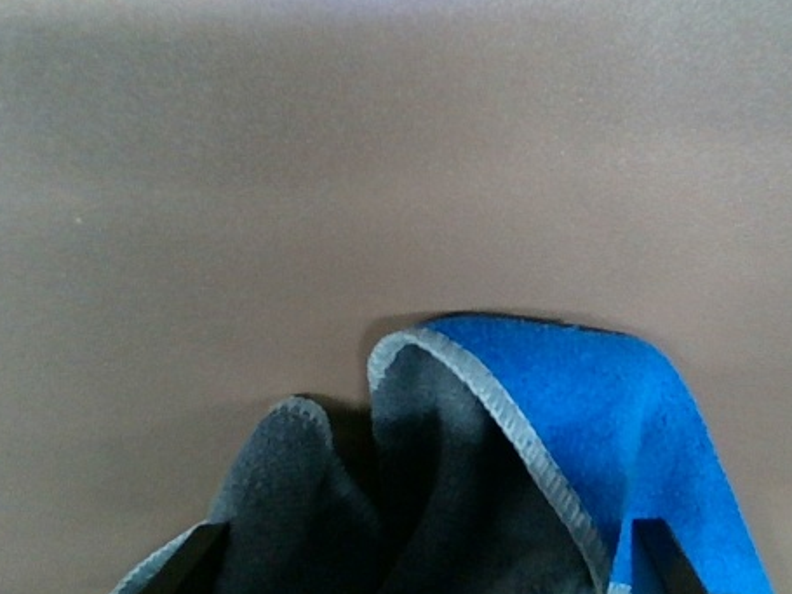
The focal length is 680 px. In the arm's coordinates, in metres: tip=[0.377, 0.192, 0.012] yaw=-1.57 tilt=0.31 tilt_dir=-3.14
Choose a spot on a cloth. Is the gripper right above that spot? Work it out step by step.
Cloth: pixel (474, 579)
Going straight down, the gripper lands at: (436, 530)
Gap right in the picture ≈ 0.009 m
Gap up in the picture ≈ 0.008 m (as if seen from straight overhead; perspective puts the point's pixel below the landing spot)
Picture right, in the arm's axes = (cos(yaw), sin(yaw)) = (cos(-1.57), sin(-1.57)) = (0.001, -1.000)
Picture up, in the arm's axes = (-sin(yaw), cos(yaw)) = (1.000, 0.001)
Move = gap right × picture right + gap up × picture up = 0.009 × (0.001, -1.000) + 0.008 × (1.000, 0.001) = (0.008, -0.009) m
Goal = tip + move = (0.377, 0.192) + (0.008, -0.009) = (0.385, 0.183) m
Distance to move = √(0.008² + (-0.009)²) = 0.012 m
Lined up (within 0.02 m)? 0.012 < 0.02, so yes
